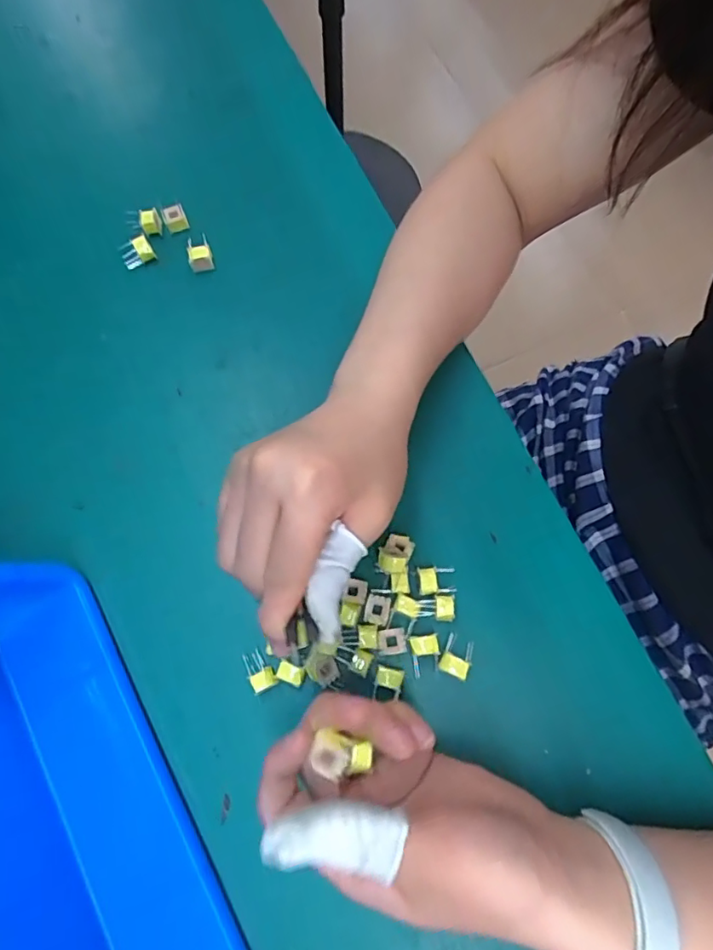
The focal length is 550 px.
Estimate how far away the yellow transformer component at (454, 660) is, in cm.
31.7
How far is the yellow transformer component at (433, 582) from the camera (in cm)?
32.9
